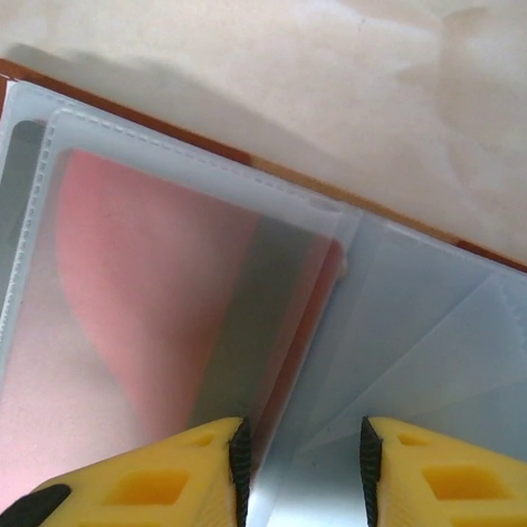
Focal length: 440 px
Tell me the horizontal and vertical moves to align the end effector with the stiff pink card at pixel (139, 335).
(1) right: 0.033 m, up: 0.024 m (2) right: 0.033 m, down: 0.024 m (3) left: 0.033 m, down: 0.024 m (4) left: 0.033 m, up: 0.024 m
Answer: 4
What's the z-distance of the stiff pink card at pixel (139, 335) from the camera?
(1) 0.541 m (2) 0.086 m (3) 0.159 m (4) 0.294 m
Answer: 2
